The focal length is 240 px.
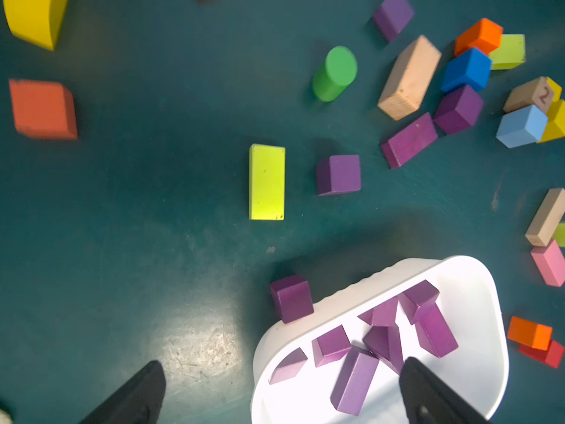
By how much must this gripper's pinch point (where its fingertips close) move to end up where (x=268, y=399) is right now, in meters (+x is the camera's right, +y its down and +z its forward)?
(-0.013, 0.111, 0.125)

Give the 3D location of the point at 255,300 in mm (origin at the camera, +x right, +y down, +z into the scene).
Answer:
(-26, 79, 219)

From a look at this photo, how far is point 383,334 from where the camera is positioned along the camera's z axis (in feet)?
0.78

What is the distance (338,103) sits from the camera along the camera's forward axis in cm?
24.3

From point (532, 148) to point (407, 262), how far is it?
0.838 feet

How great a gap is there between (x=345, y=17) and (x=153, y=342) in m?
0.33

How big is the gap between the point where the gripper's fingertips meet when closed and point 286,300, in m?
0.11

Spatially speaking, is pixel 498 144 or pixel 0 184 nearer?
pixel 0 184

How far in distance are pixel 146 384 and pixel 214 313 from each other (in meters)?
0.14

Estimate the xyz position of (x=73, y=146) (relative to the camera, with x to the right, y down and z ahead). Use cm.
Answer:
(-15.6, -4.6, 18.0)

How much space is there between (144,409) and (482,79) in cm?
36.2

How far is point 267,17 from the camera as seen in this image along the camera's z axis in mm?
222

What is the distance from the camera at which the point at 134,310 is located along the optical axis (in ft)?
0.62

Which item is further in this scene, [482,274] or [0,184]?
[482,274]

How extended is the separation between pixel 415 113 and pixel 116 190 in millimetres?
302

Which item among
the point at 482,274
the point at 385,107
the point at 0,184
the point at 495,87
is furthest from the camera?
the point at 495,87

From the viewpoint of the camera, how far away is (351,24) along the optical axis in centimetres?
24.7

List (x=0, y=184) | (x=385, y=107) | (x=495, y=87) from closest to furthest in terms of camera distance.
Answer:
(x=0, y=184), (x=385, y=107), (x=495, y=87)

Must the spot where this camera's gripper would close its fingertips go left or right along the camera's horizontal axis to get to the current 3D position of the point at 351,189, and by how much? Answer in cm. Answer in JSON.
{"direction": "right", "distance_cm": 6.1}

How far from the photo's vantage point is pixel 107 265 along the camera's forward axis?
0.18 m

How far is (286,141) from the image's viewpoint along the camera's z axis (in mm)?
227

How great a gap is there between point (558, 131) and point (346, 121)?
275mm

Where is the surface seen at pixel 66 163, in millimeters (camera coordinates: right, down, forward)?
(-161, -34, 179)

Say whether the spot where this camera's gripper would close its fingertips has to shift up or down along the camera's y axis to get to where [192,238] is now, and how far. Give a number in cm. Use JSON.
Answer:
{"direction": "up", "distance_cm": 3.5}

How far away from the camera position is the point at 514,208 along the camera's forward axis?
317mm

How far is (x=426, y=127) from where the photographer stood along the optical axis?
0.25 m

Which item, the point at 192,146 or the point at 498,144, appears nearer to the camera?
the point at 192,146
